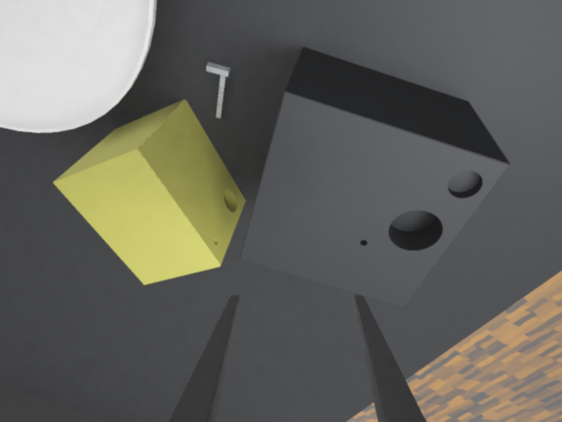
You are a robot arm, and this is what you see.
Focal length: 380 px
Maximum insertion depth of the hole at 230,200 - 0.008 metres
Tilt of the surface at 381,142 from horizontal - 0 degrees
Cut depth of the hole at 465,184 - 0.005 metres
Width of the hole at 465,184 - 0.015 metres
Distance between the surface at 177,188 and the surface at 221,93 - 0.069 metres
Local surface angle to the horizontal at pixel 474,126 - 90 degrees
